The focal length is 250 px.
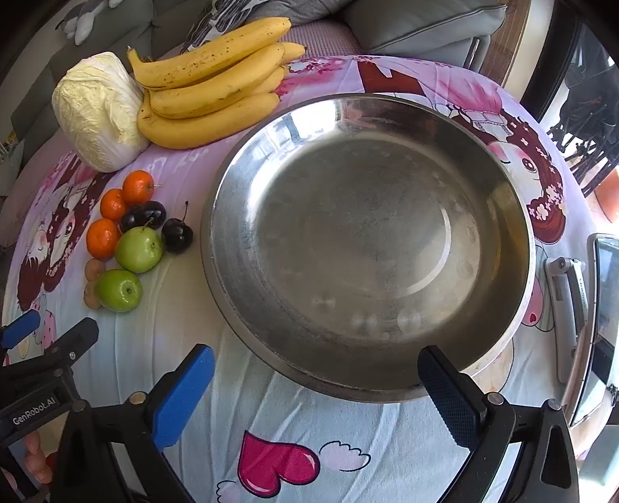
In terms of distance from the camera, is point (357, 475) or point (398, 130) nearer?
point (357, 475)

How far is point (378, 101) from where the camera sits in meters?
0.19

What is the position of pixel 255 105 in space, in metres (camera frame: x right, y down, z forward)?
(-0.059, -0.160, 0.228)

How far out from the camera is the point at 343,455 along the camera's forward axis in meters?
0.11

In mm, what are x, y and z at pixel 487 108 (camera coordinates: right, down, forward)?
(234, -200, 222)

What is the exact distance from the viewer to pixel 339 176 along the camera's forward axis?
0.631ft

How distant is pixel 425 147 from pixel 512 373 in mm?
201

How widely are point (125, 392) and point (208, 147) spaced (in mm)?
251

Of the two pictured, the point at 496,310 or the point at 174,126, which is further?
the point at 174,126

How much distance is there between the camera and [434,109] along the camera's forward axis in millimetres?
225

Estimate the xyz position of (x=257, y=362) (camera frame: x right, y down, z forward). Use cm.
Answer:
(-3.3, 6.9, 14.0)

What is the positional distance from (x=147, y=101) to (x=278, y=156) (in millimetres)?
196

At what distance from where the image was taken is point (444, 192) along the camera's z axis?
0.18m

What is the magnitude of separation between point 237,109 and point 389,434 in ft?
1.02

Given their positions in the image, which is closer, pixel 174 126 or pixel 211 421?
pixel 211 421

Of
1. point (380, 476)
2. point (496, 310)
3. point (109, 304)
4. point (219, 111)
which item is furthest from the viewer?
point (219, 111)

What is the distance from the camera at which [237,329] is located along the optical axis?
121 mm

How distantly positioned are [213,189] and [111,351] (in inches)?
6.62

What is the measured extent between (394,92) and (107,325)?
39.8 cm

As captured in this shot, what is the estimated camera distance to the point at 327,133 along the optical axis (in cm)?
20.4

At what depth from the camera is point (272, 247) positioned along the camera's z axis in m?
0.17

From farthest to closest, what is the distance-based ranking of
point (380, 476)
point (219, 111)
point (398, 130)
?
point (219, 111) > point (398, 130) > point (380, 476)

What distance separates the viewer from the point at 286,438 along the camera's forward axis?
11.6 cm
